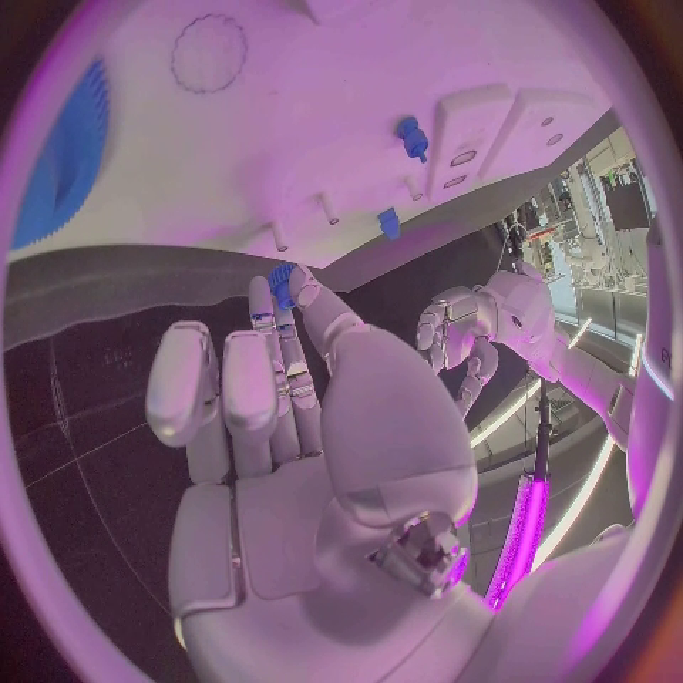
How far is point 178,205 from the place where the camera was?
7.2 cm

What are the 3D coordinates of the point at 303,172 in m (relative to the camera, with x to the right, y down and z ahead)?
(-0.019, -0.082, 0.100)

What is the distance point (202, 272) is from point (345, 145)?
151 millimetres

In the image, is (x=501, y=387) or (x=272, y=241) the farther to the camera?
(x=501, y=387)

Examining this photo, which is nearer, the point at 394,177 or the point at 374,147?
the point at 374,147

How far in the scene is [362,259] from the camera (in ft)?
1.195

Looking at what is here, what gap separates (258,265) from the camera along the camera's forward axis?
0.200 metres

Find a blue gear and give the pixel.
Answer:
(64, 157)

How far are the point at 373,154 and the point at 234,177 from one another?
0.291 feet

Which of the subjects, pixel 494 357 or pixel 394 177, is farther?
pixel 494 357

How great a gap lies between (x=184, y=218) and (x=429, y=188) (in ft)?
0.694

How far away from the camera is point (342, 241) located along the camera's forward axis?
23.5 cm

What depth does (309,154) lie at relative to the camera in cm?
8.8

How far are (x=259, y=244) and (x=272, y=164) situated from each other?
7.9 cm

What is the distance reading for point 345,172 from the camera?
0.115m

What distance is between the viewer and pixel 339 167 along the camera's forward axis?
10.7 centimetres

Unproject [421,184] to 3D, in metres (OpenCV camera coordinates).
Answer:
(0.087, -0.125, 0.157)

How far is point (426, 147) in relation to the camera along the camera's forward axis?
8.6cm
